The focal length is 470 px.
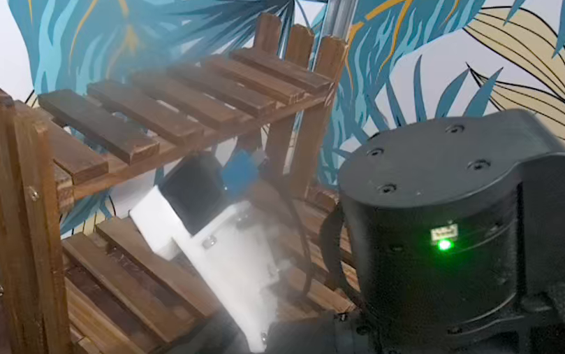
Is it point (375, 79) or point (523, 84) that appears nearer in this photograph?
point (523, 84)

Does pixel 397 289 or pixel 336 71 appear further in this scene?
pixel 336 71

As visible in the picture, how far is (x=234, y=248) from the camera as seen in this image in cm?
23.0

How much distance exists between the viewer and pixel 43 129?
22.0cm

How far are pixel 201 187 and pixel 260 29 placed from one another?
0.295 m

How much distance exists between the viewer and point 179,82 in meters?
0.396

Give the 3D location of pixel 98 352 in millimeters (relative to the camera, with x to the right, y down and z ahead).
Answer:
(-124, 110, 288)

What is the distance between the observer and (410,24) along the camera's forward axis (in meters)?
0.822

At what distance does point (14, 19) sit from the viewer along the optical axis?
0.459m

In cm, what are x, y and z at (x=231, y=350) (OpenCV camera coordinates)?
(-2.3, 7.3, 20.1)

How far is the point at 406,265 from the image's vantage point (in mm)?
167

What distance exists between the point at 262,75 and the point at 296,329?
25.8cm

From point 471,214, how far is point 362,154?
0.050m

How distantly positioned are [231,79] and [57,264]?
226mm

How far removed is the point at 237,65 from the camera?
0.447m

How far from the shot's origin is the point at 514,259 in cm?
17.5

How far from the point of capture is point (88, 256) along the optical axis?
368mm

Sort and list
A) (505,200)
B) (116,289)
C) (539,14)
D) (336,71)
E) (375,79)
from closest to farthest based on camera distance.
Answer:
(505,200), (116,289), (336,71), (539,14), (375,79)

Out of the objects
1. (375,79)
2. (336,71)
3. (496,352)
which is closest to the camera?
(496,352)

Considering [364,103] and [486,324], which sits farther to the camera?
[364,103]

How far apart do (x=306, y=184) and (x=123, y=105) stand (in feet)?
0.761

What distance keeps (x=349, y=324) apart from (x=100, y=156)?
0.163 metres

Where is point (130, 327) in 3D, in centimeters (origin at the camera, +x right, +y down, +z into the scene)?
(-11.2, 10.3, 32.0)
